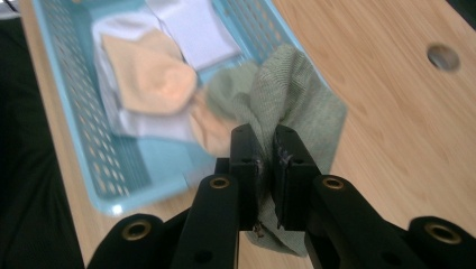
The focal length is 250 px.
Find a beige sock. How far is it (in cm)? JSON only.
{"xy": [156, 79], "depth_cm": 27.6}
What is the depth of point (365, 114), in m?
0.312
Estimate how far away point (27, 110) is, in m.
0.304
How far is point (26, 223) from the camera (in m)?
0.261
